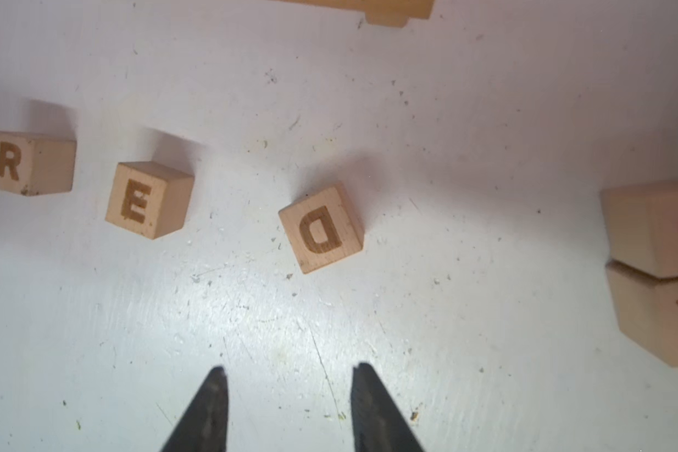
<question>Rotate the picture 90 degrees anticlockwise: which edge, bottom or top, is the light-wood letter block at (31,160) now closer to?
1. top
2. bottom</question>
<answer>2</answer>
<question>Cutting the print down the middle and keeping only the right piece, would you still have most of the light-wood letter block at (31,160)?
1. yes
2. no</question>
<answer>2</answer>
